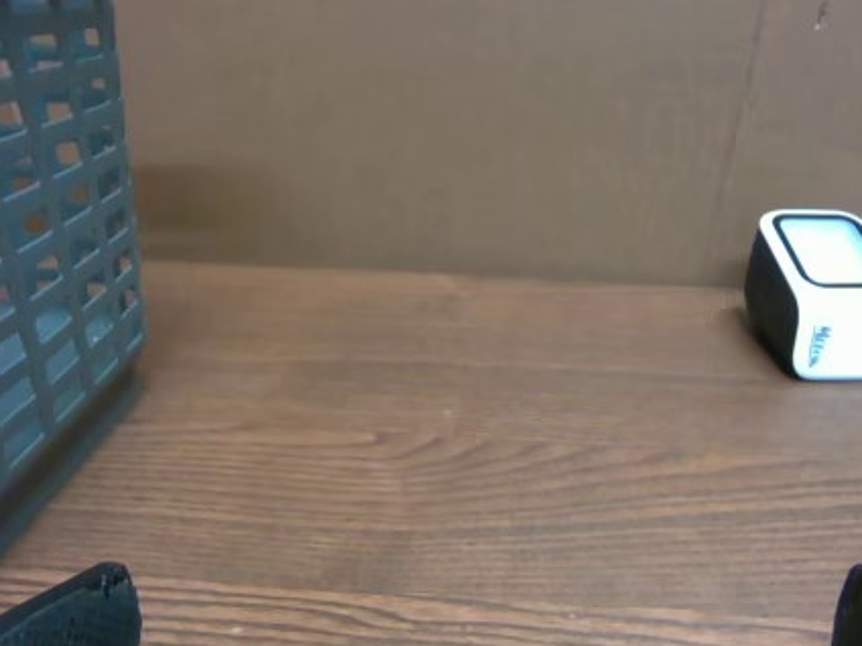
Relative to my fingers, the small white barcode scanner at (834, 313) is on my right.
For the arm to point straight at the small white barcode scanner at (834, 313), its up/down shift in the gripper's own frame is 0.091 m down.
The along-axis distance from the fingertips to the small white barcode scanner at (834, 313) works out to 0.347 m.
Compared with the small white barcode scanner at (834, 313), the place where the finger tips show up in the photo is lower.
